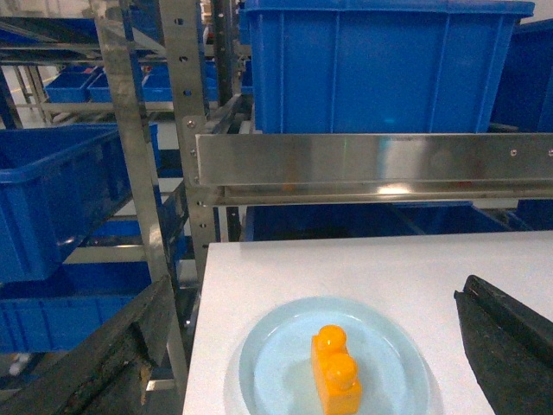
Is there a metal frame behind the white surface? Yes, a metal frame stands behind the white surface.
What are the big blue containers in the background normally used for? Storing and carrying items
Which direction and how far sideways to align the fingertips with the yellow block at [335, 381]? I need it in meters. right 0.036
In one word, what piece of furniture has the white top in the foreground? Table
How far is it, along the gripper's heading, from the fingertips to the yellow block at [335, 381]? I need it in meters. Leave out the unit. 0.105
